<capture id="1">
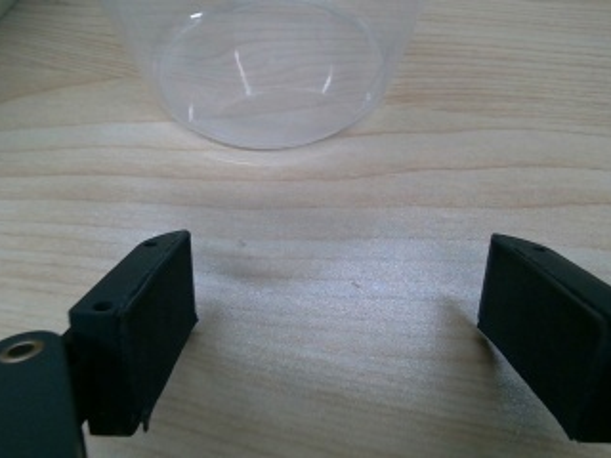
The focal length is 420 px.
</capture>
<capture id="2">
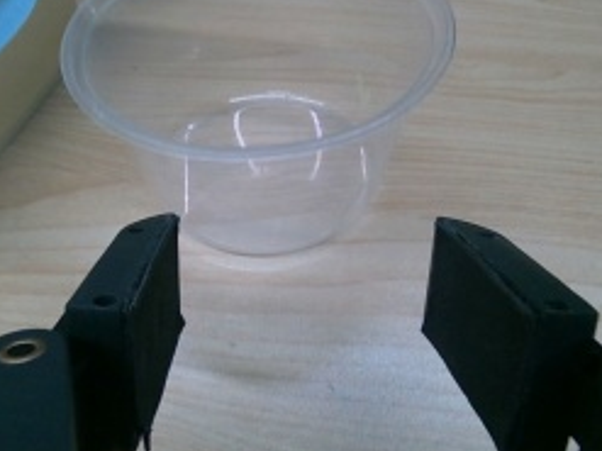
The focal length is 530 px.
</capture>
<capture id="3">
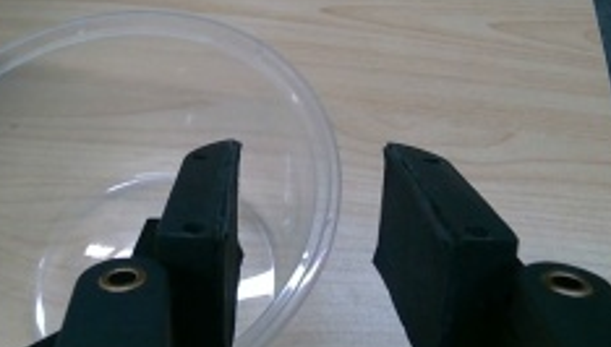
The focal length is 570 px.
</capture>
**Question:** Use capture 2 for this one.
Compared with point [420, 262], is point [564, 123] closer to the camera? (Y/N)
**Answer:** N.

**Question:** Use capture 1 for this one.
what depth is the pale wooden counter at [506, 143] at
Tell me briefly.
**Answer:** 13.8cm from the camera.

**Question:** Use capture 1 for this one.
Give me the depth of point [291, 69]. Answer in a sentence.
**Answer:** It's about 15.5cm away.

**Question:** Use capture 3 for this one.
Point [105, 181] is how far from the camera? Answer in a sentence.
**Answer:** The depth is 21.3cm.

